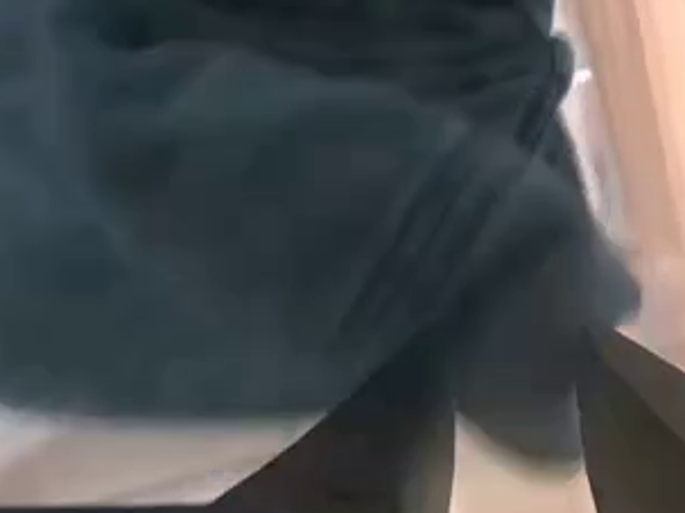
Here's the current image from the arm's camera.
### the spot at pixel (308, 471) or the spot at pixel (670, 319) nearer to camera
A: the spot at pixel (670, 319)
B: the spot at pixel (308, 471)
B

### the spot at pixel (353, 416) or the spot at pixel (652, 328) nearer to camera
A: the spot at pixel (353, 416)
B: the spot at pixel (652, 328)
A

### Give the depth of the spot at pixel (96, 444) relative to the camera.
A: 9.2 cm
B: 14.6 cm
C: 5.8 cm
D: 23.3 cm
D

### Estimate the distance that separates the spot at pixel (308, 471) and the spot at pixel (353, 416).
1.1 cm

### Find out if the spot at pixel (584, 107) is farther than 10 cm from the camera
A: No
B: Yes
B

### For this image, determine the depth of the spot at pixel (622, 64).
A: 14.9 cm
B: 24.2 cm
B

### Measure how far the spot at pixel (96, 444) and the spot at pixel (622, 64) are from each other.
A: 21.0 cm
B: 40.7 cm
A

